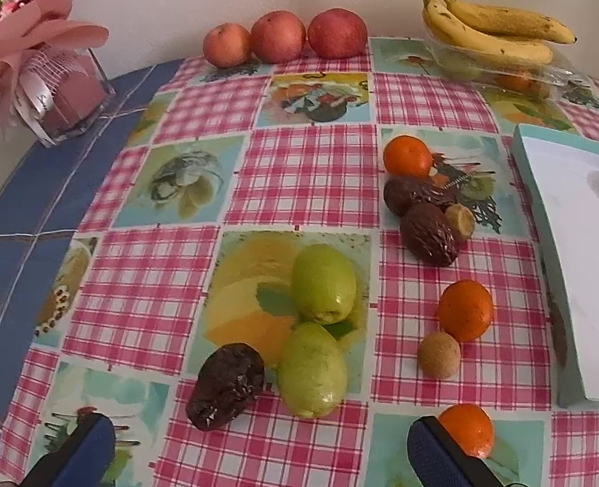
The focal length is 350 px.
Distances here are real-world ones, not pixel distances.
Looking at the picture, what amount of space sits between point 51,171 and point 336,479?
520 millimetres

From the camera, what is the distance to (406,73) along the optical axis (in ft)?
1.298

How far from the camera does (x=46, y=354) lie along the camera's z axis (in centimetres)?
23.9

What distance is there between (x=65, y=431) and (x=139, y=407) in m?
0.072

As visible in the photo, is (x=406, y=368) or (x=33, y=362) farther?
(x=33, y=362)

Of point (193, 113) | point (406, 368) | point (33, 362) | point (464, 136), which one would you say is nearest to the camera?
point (406, 368)

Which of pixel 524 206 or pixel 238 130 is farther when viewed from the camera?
pixel 238 130

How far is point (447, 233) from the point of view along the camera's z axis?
0.219 meters

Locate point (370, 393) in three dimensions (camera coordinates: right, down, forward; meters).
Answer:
(0.044, 0.086, 0.192)

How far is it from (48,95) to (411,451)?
0.510m

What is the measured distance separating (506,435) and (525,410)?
2.1 centimetres

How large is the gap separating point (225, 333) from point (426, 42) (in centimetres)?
40.6

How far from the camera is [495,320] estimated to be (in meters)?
0.206

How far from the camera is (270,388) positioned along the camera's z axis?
20.2 cm

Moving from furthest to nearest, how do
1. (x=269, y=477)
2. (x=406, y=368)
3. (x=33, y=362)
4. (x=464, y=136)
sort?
(x=464, y=136), (x=33, y=362), (x=406, y=368), (x=269, y=477)

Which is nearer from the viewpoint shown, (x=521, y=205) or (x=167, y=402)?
(x=167, y=402)

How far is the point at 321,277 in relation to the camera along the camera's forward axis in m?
0.205

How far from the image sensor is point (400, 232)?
9.35 inches

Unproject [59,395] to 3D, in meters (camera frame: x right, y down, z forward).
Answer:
(-0.192, 0.114, 0.214)

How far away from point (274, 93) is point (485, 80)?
0.846 ft

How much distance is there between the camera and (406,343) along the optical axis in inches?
8.16

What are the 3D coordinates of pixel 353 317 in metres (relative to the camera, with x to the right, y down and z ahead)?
(0.035, 0.047, 0.223)

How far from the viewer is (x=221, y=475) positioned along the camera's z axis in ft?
0.559
